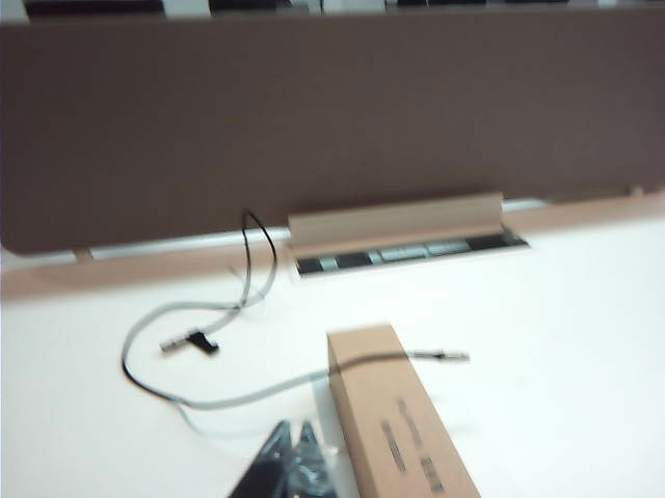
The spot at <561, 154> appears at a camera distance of 840 mm.
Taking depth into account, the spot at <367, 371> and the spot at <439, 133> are 481 mm apart.
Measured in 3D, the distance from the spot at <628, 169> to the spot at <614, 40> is 258 mm.
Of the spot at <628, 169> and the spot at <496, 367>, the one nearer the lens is the spot at <496, 367>.
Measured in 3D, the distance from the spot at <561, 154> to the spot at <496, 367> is 498 mm.
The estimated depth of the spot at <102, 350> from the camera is 554 mm.
